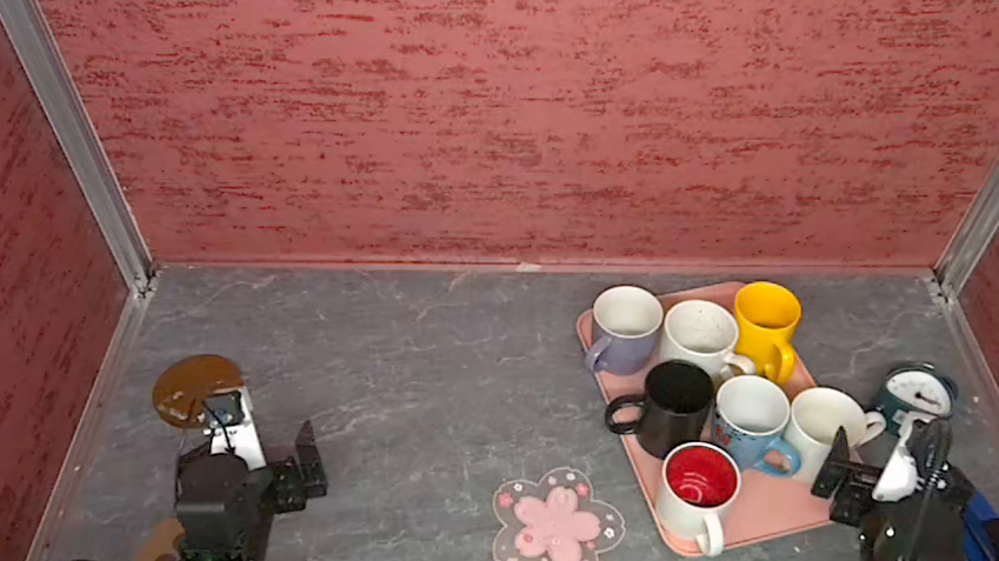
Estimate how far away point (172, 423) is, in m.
1.073
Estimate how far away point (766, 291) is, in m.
1.091
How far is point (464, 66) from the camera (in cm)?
100.8
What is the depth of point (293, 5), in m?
0.955
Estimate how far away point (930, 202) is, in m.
1.177
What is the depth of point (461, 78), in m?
1.021
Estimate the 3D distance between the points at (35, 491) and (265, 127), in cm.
52.7
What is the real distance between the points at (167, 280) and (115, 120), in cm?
24.3
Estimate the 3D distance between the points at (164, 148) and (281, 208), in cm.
16.7
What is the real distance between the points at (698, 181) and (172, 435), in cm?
75.6
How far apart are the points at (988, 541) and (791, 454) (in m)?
0.232
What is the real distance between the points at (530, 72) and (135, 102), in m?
0.495
